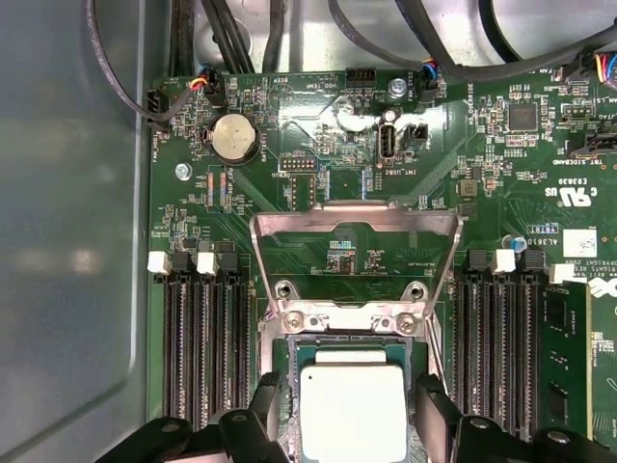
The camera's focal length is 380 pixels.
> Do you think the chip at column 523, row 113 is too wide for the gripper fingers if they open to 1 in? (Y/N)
N
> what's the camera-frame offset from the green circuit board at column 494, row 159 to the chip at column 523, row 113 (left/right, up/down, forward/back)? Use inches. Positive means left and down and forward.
[-0.5, -0.8, 0.0]
